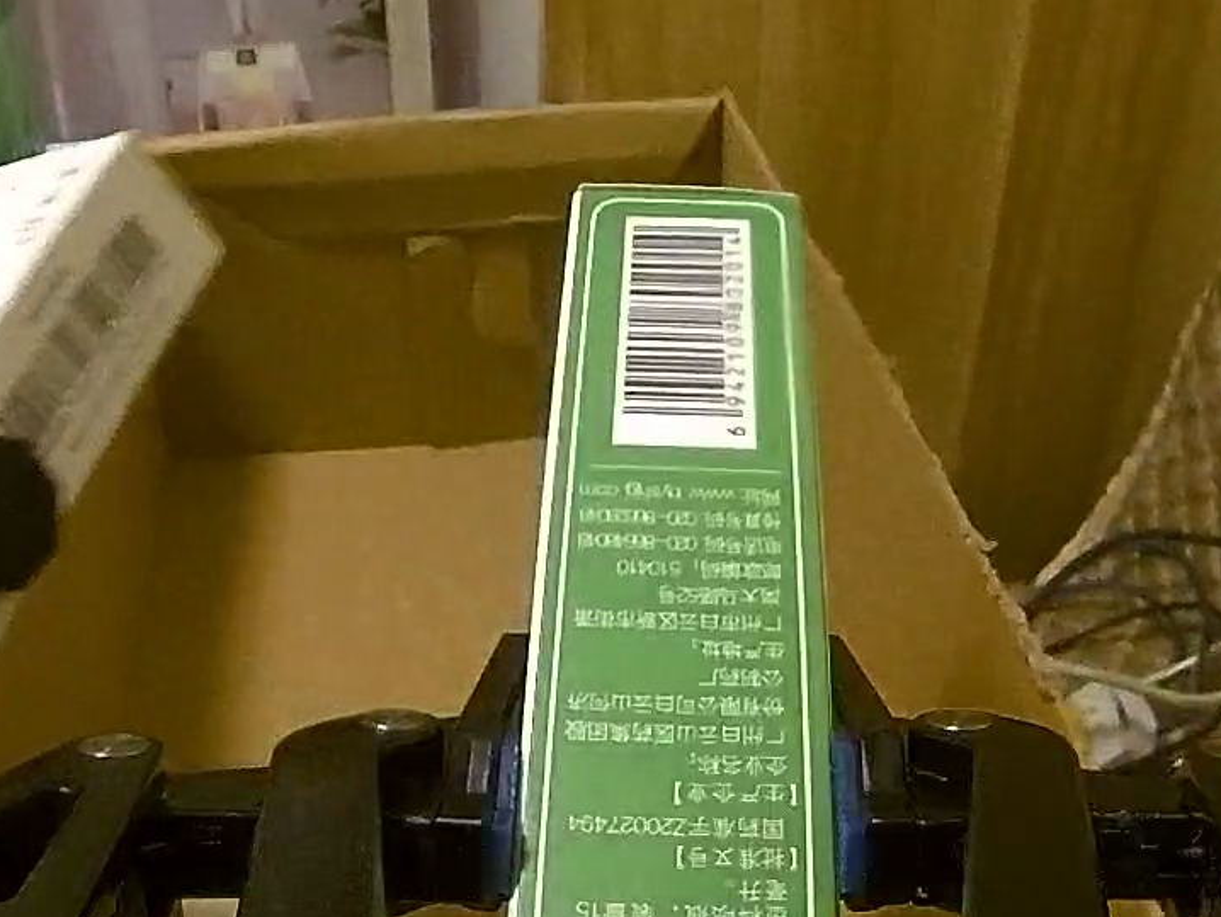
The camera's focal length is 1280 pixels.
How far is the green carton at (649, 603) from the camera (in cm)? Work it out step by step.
Physical size ≈ 2.7 cm
Edge pixels: (534, 602), (826, 605)
Size in pixels = √((826 - 534)² + (605 - 602)²) = 292 px
Distance = focal length · physical size / size in pixels = 1280 · 2.7 / 292 = 11.8 cm
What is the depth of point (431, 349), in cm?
43.8
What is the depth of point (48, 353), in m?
0.16
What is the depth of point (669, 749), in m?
0.10
